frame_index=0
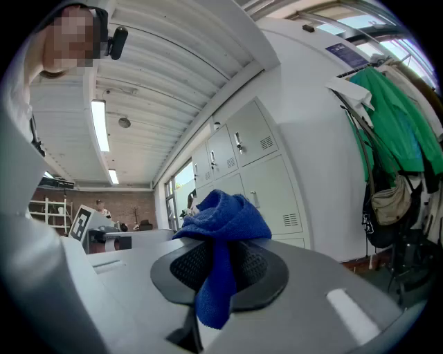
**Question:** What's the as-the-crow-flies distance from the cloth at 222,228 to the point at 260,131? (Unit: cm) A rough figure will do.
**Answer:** ~68 cm

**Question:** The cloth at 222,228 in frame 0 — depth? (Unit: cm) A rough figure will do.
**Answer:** ~8 cm

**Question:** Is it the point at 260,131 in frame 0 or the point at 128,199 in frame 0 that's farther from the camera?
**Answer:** the point at 128,199 in frame 0

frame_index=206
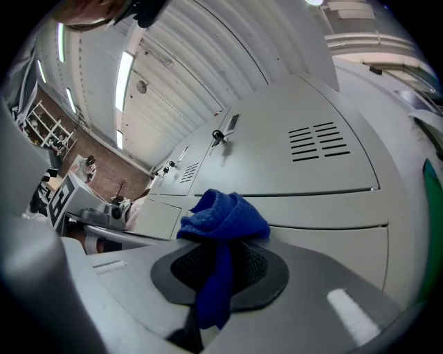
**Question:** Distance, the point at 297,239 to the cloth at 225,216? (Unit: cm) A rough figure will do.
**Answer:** ~7 cm

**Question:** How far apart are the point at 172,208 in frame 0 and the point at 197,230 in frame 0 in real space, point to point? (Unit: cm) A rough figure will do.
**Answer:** ~410 cm

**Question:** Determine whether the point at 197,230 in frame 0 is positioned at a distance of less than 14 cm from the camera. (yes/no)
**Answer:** yes

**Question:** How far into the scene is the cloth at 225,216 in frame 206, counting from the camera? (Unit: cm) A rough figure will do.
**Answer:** ~8 cm

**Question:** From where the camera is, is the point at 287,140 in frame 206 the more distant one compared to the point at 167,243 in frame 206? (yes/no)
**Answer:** yes

